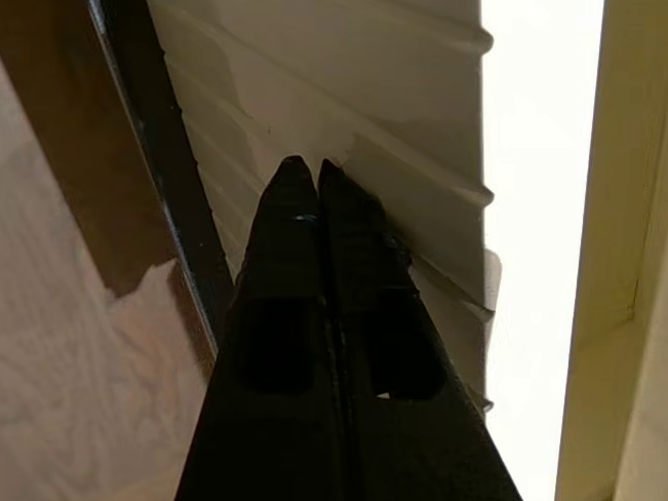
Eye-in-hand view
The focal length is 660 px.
Camera distance of the surface at 2,415? In cm, please. The image puts the surface at 2,415 at a depth of 56.2cm.
So how far away from us is the surface at 65,70 in this picture? In cm, please. Relative to the camera, the surface at 65,70 sits at a depth of 44.8cm.
what is distance of the surface at 95,272 to the camera
In cm, please. The camera sees the surface at 95,272 at a depth of 54.4cm.
